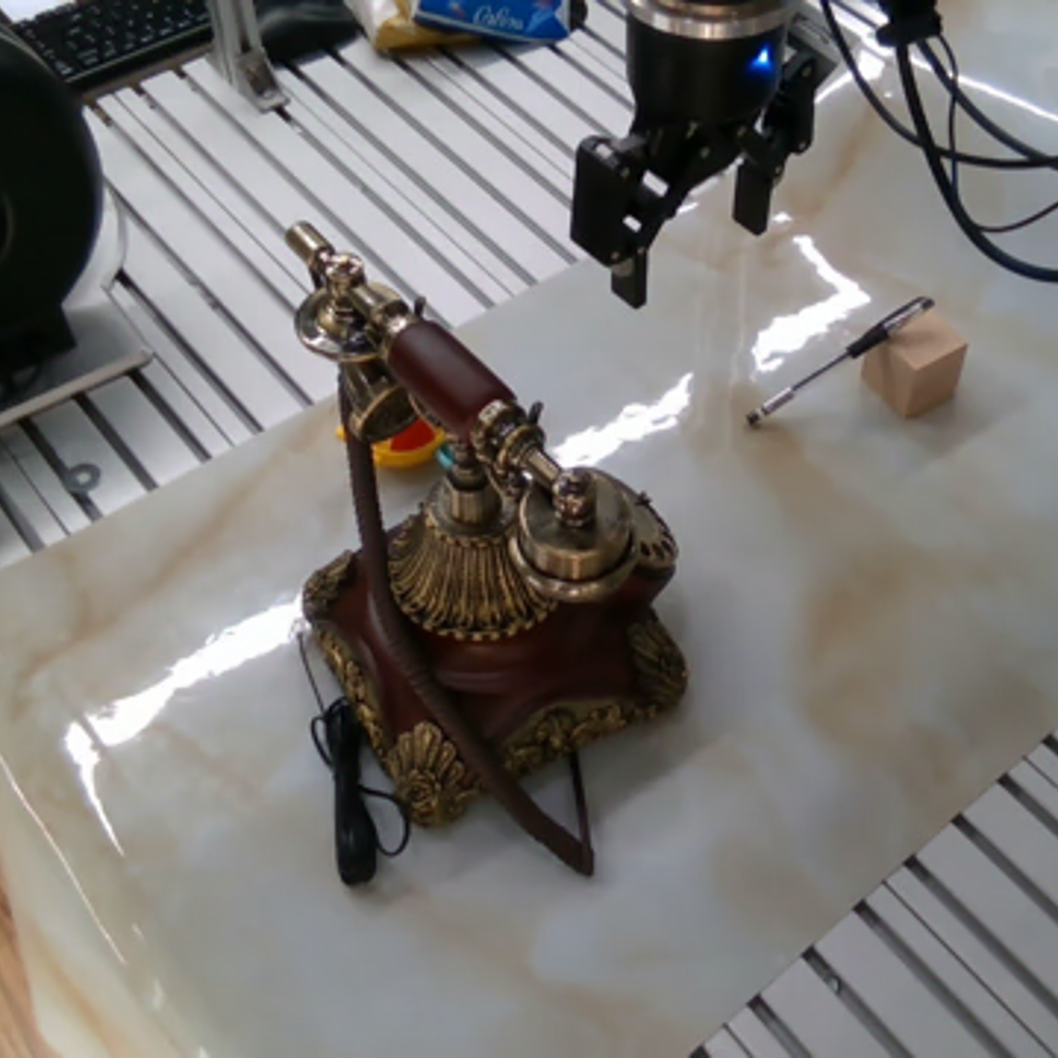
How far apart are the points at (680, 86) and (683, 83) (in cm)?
0.2
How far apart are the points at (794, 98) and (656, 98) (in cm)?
10.2
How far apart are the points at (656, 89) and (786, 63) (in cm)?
9.4
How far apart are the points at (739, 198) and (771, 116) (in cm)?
4.9
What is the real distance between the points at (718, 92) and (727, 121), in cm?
5.2
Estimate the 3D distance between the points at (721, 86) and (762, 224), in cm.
14.1
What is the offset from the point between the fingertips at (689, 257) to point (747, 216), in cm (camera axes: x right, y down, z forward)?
3.3, -2.5, 1.3
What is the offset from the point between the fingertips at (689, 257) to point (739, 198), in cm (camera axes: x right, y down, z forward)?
2.8, -3.5, 1.1
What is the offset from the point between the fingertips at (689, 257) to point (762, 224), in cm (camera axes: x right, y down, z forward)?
4.1, -2.0, 0.8
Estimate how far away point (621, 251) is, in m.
0.686
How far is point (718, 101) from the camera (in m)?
0.624
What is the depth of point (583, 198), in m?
0.659
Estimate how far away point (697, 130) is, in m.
0.660
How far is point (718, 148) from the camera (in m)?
0.680
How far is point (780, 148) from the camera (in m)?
0.725
